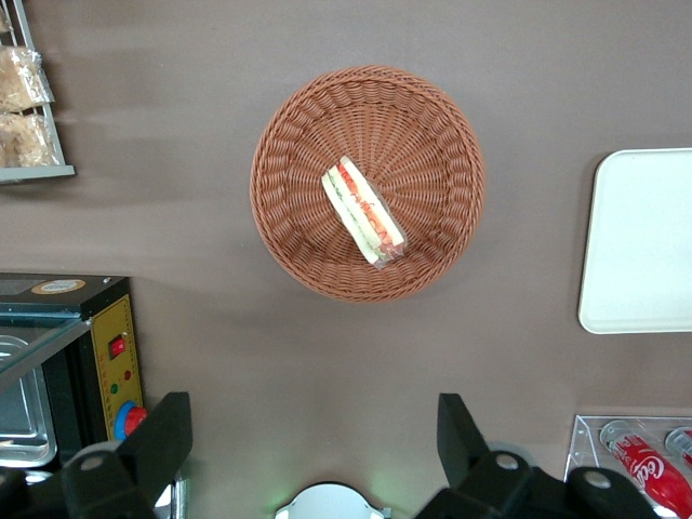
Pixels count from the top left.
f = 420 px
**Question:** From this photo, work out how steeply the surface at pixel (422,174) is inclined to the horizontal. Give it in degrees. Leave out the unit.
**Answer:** 2

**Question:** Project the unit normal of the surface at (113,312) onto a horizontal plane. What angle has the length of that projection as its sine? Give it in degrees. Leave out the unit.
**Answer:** 89

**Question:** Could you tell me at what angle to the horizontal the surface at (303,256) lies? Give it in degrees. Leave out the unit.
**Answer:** 59

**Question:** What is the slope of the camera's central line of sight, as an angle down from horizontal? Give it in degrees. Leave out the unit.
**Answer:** 75

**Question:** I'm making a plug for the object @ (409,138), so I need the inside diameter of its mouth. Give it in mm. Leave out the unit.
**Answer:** 273

